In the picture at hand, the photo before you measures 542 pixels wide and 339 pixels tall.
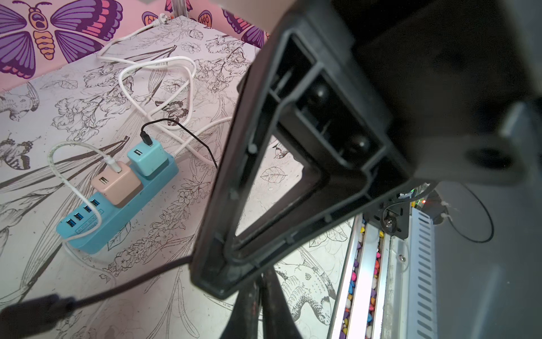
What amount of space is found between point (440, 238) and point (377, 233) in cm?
11.3

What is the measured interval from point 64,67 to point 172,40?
26.8 cm

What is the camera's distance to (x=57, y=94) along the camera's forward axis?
0.398 m

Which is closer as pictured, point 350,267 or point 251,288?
point 251,288

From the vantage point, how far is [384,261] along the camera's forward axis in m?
0.293

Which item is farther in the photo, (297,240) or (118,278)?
(118,278)

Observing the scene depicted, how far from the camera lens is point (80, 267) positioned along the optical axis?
0.244m

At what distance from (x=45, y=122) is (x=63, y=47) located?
23.3 centimetres

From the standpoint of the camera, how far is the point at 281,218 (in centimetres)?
7.7

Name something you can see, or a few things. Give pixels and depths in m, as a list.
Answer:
- power strip (117, 223): 0.264 m

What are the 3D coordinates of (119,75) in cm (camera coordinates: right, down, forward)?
(-32.2, -19.3, 43.0)

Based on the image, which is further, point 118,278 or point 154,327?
point 118,278

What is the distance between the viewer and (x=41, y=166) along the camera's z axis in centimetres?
31.0

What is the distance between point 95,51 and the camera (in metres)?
0.521

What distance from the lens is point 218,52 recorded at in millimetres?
562

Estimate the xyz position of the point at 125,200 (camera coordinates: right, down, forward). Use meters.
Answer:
(-0.185, 0.044, 0.258)

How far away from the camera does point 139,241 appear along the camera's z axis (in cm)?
26.8

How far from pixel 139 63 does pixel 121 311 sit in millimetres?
482
